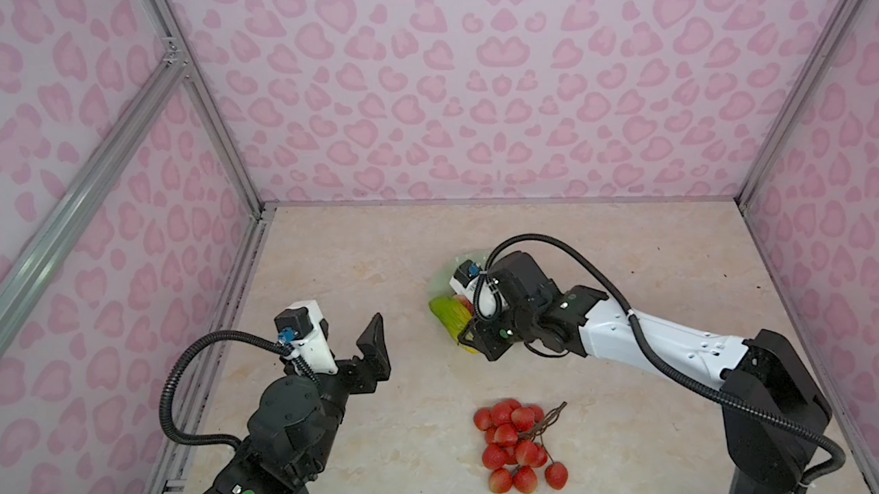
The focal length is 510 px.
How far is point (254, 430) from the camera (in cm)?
49.4
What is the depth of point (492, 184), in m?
1.232
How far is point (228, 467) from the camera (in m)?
0.542
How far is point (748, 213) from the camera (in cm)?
126.9
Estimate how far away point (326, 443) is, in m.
0.570
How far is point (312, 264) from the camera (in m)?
1.124
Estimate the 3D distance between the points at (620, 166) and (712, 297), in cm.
35.5
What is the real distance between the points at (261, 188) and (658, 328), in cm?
101.6
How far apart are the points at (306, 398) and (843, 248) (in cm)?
98.2
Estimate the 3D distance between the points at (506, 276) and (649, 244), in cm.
59.3
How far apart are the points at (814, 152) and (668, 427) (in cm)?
63.4
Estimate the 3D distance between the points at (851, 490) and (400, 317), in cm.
82.4
